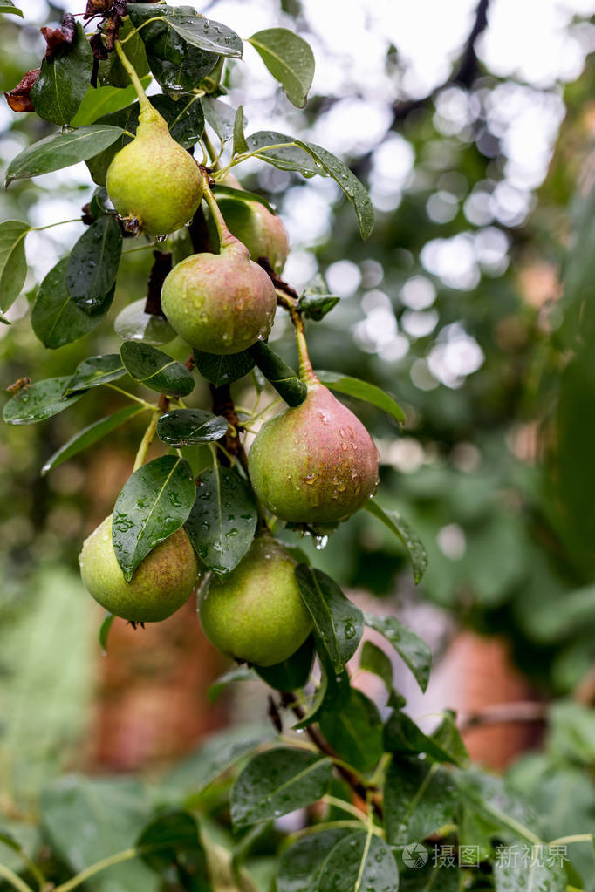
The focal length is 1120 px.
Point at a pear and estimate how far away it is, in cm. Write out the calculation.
Position in the image: (313, 461)
Edge pixels: (301, 521), (329, 391)
Apparent size = sqrt((329 - 301)^2 + (521 - 391)^2) = 133 px
True size ≈ 5.8 cm
Depth = focal length * true size / apparent size = 1120 * 5.8 / 133 = 48.8 cm
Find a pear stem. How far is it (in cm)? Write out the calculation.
Position in the image: (299, 337)
Edge pixels: (280, 288), (312, 384)
Apparent size = sqrt((312 - 280)^2 + (384 - 288)^2) = 101 px
True size ≈ 4.7 cm
Depth = focal length * true size / apparent size = 1120 * 4.7 / 101 = 52.1 cm
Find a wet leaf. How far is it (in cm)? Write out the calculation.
Position in the image: (151, 508)
Edge pixels: (119, 565), (181, 459)
Apparent size = sqrt((181 - 119)^2 + (565 - 459)^2) = 123 px
True size ≈ 5.2 cm
Depth = focal length * true size / apparent size = 1120 * 5.2 / 123 = 47.3 cm
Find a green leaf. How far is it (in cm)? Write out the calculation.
Position in the image: (315, 167)
Edge pixels: (259, 131), (372, 207)
Apparent size = sqrt((372 - 259)^2 + (207 - 131)^2) = 136 px
True size ≈ 6.2 cm
Depth = focal length * true size / apparent size = 1120 * 6.2 / 136 = 51.1 cm
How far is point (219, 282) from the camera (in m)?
0.46
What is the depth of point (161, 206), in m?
0.47
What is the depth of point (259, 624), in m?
0.49
